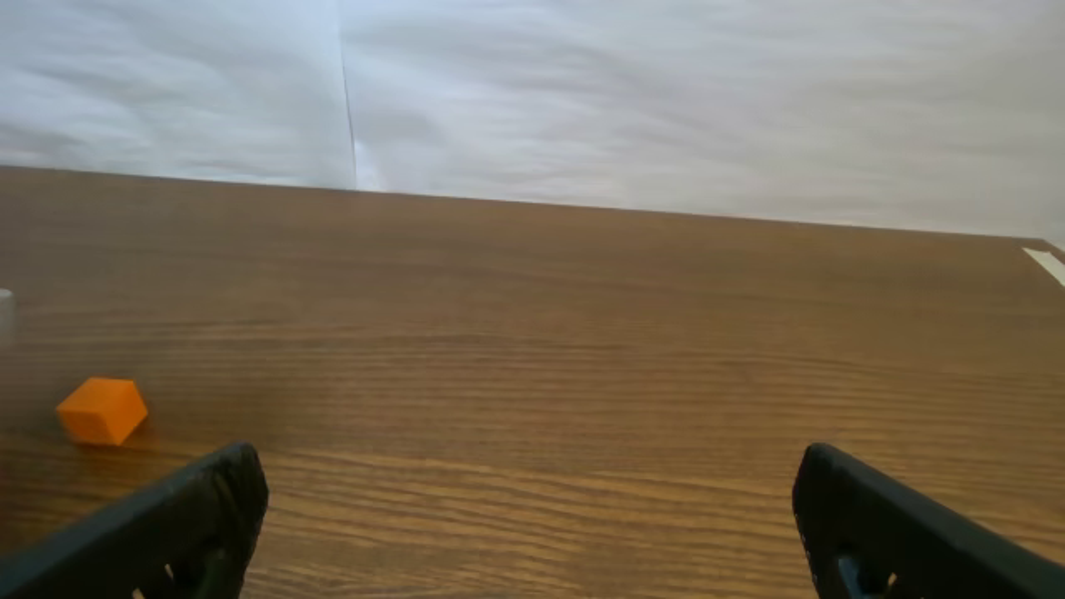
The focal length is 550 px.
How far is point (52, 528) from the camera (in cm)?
26.5
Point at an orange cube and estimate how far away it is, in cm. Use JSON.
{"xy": [102, 410], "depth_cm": 29.9}
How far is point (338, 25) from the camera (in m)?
0.543
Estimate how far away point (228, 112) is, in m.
0.599
